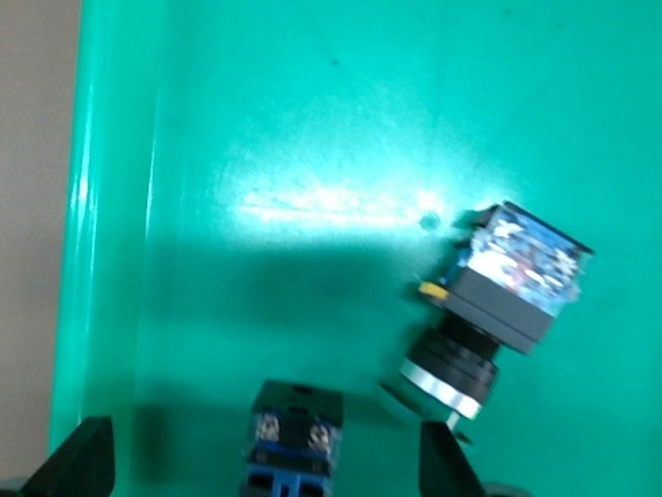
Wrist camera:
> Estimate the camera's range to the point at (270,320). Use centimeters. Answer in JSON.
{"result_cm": 19.8}
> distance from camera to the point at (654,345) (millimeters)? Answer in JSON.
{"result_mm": 197}
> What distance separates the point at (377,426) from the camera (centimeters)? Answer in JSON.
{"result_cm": 19.9}
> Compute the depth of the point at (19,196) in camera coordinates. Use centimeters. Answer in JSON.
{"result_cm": 19.8}
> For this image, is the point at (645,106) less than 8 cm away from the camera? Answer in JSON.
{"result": false}
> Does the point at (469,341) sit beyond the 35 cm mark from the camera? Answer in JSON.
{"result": false}
